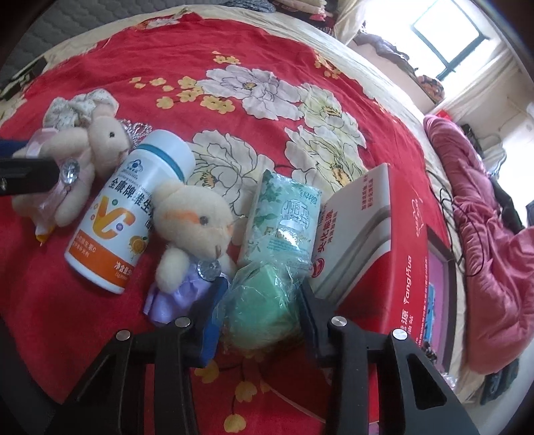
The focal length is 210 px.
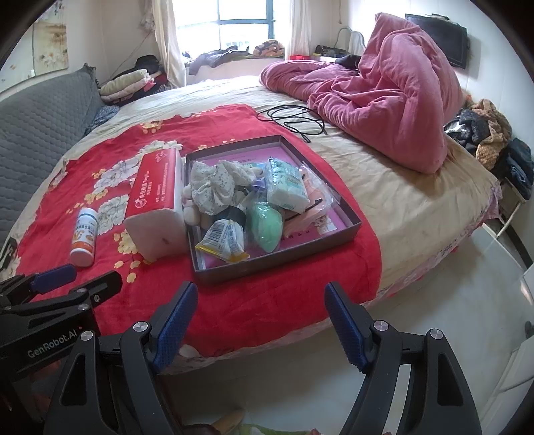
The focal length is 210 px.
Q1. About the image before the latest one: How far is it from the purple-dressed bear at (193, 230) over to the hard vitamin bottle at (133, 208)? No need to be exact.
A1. Just about 4 cm.

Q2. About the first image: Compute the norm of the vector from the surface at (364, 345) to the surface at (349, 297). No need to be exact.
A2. The distance is about 4 cm.

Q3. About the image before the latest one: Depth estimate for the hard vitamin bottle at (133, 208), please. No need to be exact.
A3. 10 cm.

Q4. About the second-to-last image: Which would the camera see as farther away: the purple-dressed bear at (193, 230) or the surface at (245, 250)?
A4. The surface at (245, 250) is further away.

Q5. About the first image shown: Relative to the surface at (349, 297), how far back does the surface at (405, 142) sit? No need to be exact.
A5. Depth difference is 31 cm.

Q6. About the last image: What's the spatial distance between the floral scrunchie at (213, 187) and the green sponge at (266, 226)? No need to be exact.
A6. That's roughly 8 cm.

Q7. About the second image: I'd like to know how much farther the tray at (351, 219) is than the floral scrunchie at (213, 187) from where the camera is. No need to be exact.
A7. My estimate is 4 cm.

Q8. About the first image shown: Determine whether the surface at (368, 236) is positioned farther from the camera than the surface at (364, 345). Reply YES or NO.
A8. YES

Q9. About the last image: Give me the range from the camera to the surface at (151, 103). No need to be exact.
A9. Depth: 111 cm.

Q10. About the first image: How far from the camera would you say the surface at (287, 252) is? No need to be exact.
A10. About 13 cm from the camera.

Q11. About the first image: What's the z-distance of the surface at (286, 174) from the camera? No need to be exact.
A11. It's about 20 cm away.

